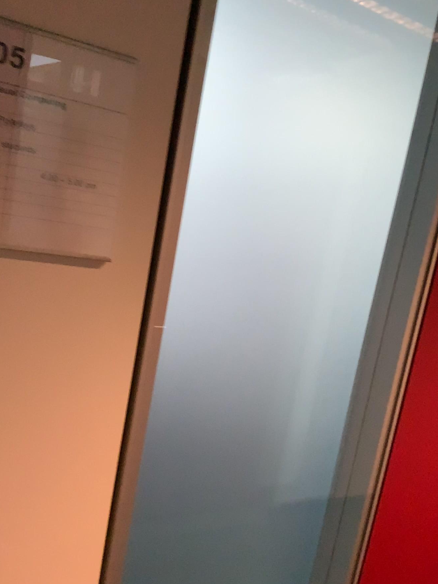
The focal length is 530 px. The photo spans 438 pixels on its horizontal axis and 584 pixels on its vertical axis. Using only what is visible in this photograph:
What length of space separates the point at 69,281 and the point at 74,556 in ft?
1.16

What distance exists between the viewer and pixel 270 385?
881mm

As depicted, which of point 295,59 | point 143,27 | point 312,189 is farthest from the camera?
point 312,189

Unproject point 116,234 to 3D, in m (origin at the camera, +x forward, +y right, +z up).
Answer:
(0.59, -0.11, 0.06)

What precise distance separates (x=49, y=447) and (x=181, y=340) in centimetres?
25

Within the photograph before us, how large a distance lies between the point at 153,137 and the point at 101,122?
6 centimetres

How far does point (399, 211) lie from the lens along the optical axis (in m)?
0.89

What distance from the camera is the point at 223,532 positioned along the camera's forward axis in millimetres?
898

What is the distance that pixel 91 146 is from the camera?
1.83 feet

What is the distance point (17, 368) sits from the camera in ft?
1.88

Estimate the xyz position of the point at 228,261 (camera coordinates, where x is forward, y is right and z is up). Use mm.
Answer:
(790, 14, 46)

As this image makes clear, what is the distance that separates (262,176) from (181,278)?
0.19 m

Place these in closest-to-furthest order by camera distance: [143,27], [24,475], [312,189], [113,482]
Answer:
1. [143,27]
2. [24,475]
3. [113,482]
4. [312,189]

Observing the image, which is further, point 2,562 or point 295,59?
point 295,59

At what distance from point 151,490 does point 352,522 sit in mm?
366

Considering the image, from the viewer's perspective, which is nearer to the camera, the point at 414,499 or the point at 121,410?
the point at 121,410

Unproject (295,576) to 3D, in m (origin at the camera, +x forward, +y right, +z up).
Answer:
(1.01, 0.15, -0.54)

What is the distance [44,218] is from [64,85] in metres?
0.14

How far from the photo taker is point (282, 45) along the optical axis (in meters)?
0.75

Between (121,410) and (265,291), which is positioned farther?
(265,291)

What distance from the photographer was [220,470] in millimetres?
874

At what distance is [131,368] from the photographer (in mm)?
646

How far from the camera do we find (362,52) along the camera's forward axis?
2.73ft
